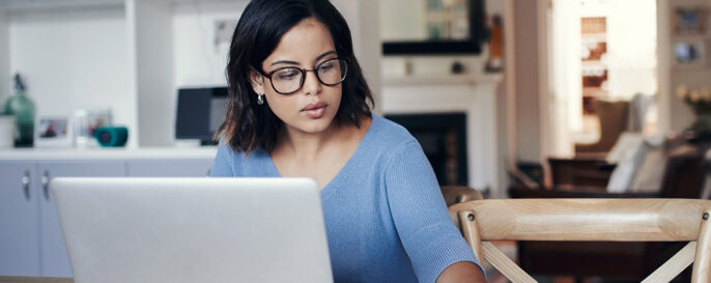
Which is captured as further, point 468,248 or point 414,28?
point 414,28

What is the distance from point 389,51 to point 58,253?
3422 mm

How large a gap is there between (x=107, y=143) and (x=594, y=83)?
20.0ft

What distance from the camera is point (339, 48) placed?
106 centimetres

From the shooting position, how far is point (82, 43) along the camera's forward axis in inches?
117

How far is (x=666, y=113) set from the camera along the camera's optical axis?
672 centimetres

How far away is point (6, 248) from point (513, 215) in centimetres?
222

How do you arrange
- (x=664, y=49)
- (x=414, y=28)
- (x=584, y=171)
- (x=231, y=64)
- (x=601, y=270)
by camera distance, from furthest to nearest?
(x=664, y=49), (x=414, y=28), (x=584, y=171), (x=601, y=270), (x=231, y=64)

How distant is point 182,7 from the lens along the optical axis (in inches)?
112

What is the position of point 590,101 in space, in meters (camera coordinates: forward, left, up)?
(7.46, -2.62, 0.45)

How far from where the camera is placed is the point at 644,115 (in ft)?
21.0

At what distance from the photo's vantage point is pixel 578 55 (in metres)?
7.25

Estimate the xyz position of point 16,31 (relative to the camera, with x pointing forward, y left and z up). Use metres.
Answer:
(3.05, 1.55, 0.50)

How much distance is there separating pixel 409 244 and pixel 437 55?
471 cm

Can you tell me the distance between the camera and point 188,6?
2.84 meters

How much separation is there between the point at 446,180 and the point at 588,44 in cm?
281

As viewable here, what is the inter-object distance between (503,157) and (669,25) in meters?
2.33

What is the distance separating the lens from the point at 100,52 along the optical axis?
2957 mm

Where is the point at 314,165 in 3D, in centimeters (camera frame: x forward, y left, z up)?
(108, 7, -4)

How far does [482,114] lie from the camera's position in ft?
18.1

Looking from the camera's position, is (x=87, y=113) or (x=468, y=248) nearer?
(x=468, y=248)

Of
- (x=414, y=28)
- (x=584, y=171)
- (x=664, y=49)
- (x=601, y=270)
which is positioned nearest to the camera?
(x=601, y=270)

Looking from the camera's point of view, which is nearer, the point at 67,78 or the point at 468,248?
the point at 468,248
